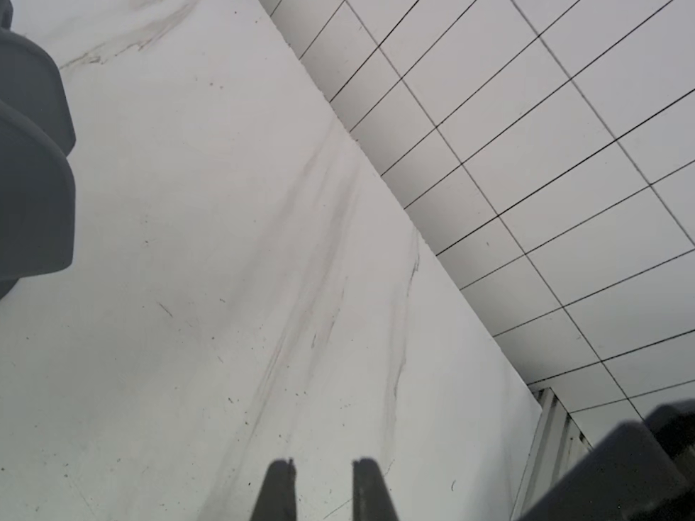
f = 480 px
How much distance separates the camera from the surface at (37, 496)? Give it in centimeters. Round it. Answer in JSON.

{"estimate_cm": 29}

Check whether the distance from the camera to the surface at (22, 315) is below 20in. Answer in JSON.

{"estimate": true}

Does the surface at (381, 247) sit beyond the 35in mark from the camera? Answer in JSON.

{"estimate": false}

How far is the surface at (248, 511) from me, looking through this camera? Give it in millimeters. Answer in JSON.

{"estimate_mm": 365}

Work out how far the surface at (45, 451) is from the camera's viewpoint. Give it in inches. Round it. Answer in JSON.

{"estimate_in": 12}

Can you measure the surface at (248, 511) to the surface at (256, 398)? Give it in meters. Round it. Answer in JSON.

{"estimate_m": 0.08}

